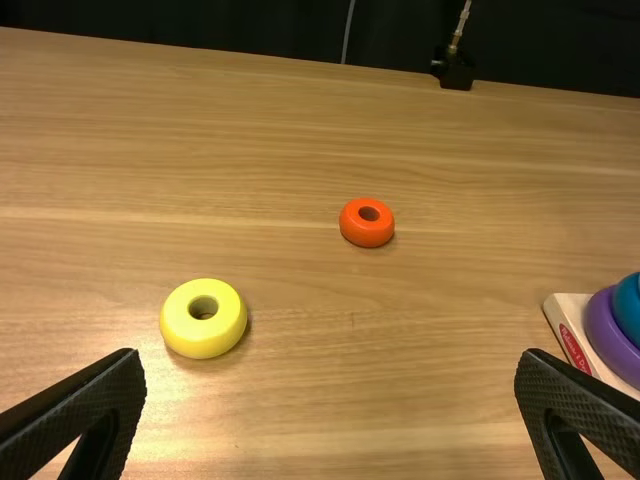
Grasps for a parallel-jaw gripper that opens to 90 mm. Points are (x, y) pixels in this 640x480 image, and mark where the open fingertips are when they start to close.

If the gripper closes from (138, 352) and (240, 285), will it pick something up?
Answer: Yes

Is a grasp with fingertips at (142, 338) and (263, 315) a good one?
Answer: Yes

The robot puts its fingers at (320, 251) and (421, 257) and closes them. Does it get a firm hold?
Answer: No

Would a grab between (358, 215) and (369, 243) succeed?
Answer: No

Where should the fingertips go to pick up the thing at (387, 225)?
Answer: [[325, 218], [405, 240]]

